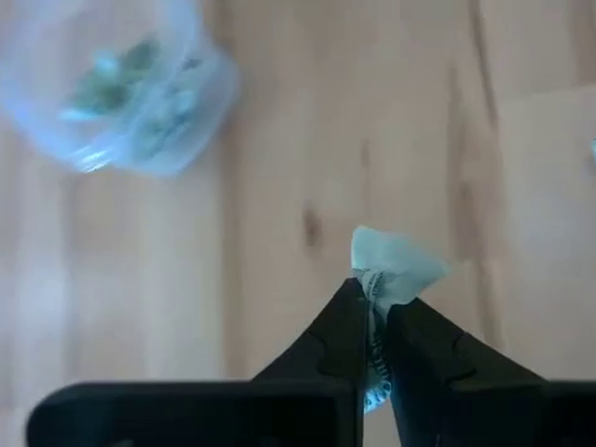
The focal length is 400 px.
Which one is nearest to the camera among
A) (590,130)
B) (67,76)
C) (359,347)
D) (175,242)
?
(359,347)

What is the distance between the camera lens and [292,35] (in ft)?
0.67

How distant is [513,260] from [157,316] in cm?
16.7

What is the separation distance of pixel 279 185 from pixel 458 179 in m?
0.08

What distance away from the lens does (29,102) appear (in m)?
0.27

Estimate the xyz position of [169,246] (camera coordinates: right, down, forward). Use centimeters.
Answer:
(-6.4, 1.2, 21.0)

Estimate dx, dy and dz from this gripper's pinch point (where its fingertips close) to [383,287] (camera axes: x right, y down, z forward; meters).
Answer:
(0.000, -0.005, -0.012)

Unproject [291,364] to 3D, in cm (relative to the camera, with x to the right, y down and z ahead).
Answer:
(-0.1, 2.2, 6.2)

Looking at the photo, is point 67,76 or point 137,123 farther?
point 67,76

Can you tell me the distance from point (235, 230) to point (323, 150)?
0.186 ft

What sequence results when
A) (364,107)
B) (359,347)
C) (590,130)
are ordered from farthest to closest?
1. (364,107)
2. (590,130)
3. (359,347)

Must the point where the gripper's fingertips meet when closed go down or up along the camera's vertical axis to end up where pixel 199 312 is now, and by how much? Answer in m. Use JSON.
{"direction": "down", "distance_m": 0.023}

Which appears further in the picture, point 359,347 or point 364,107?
point 364,107

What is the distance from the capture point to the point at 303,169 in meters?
0.19

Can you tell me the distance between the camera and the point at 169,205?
21.4cm

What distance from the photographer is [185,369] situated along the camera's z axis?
19.6 centimetres

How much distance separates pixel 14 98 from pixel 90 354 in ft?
0.56

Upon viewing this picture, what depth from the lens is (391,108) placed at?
0.18m

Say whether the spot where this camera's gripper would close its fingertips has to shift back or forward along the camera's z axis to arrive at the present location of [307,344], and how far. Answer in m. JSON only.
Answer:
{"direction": "back", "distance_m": 0.039}

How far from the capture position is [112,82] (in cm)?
19.5

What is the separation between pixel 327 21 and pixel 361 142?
0.07 meters

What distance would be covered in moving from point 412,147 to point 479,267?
58mm

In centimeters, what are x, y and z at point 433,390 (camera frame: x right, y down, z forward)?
(2.1, 2.5, 5.9)

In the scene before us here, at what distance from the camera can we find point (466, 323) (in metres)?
0.15

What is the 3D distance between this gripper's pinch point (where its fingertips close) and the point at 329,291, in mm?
68

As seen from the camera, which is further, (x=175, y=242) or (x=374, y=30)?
(x=175, y=242)

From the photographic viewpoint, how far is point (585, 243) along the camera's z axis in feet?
0.46
